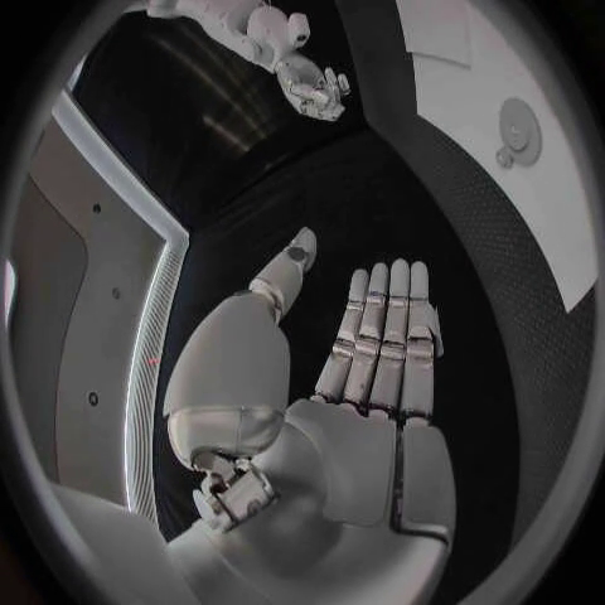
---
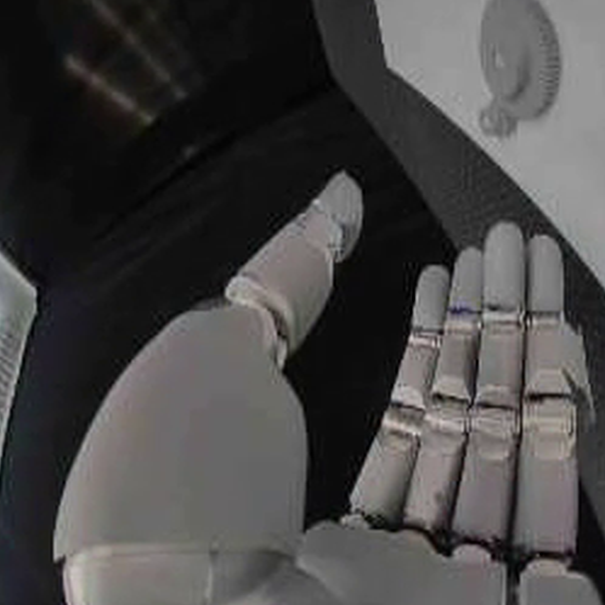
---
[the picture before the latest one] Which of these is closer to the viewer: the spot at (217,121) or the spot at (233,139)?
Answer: The spot at (217,121)
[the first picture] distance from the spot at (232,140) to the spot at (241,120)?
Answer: 152 millimeters
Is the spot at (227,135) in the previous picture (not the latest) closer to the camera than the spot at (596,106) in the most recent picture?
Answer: No
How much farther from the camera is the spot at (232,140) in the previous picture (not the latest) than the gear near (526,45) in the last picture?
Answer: 933 millimeters
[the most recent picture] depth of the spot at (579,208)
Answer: 147 millimeters
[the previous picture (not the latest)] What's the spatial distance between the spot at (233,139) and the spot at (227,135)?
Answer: 58 millimeters
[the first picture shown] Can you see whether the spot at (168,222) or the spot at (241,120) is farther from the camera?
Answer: The spot at (168,222)
